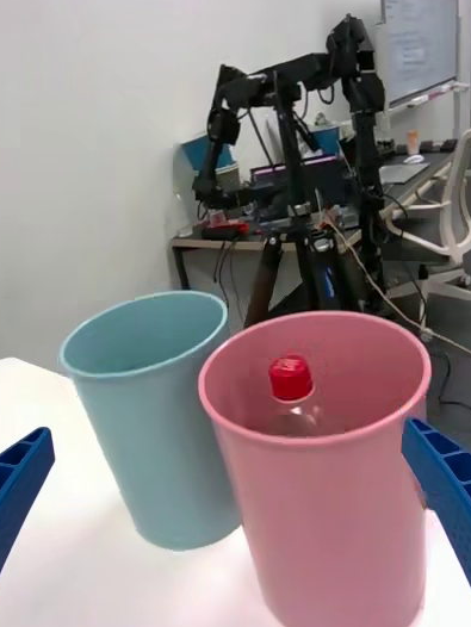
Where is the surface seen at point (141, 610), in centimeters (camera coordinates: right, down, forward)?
(-8.6, 27.3, 42.8)

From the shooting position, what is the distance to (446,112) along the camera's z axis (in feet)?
14.010

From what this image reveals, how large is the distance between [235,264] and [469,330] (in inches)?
45.58

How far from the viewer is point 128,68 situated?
1699mm

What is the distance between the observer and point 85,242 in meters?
1.660

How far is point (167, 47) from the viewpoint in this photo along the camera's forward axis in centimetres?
183.5

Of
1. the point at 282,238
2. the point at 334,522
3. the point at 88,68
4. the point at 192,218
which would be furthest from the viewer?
the point at 192,218

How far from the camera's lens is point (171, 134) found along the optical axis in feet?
6.259

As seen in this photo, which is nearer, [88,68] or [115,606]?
[115,606]

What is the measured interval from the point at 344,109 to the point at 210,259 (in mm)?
1578

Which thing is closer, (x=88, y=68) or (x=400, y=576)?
(x=400, y=576)

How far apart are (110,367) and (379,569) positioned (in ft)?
1.072

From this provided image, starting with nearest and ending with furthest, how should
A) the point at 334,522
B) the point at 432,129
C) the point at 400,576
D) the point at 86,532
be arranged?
the point at 334,522 < the point at 400,576 < the point at 86,532 < the point at 432,129

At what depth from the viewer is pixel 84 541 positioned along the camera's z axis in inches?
20.07

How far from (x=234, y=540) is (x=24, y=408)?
1.535 ft

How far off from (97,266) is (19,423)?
41.27 inches

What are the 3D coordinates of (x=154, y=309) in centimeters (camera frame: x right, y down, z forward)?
(-9.1, -0.5, 52.6)

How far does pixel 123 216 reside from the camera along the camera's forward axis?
177.6 centimetres

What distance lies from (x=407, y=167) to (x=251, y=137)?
0.800m

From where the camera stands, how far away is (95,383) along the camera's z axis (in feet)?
1.281

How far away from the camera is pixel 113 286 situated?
1787 mm

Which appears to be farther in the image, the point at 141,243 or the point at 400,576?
the point at 141,243

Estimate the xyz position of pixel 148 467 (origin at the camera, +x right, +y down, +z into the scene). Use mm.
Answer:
(-80, 141, 429)
